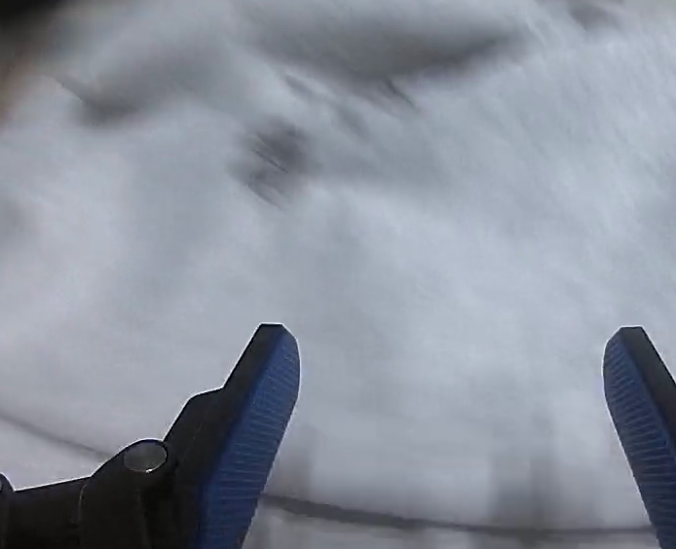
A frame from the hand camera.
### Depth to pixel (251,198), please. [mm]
It's 294 millimeters away.

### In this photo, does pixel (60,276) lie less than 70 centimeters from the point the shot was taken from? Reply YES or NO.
YES

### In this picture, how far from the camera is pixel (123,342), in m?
0.272 meters or so.

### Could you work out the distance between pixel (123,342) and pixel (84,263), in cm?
I get 6.1 centimeters.

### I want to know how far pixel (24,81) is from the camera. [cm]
The depth is 47.2 centimeters.

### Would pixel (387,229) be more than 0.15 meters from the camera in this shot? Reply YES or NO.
YES

